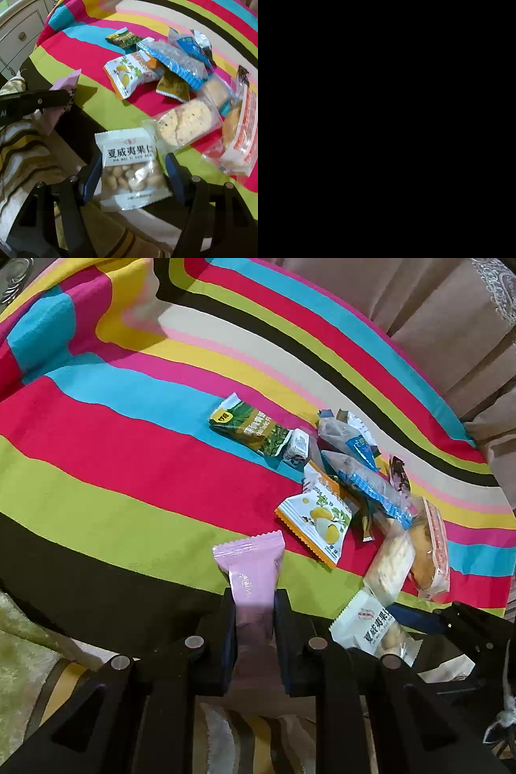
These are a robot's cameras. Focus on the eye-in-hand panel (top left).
What's the range from the camera to the pink packet seen at [67, 81]?
(1) 266mm
(2) 582mm
(3) 1272mm
(4) 122mm
Answer: (4)
What's the range from the camera to the spot at [60, 168]?
(1) 122mm
(2) 414mm
(3) 225mm
Answer: (1)
What's the range from the camera to the spot at [157, 115]?
(1) 66mm
(2) 129mm
(3) 33mm
Answer: (2)
What's the range from the camera to the spot at [134, 225]?
(1) 100mm
(2) 447mm
(3) 47mm
(4) 211mm
Answer: (1)
What's the range from the camera to the spot at [110, 140]?
(1) 57mm
(2) 248mm
(3) 119mm
Answer: (3)
What's the range from the camera to the spot at [114, 169]?
(1) 484mm
(2) 171mm
(3) 102mm
(4) 288mm
Answer: (3)
Need the camera-distance difference: the spot at [75, 27] minus the spot at [187, 164].
(1) 100mm
(2) 53mm
Answer: (1)
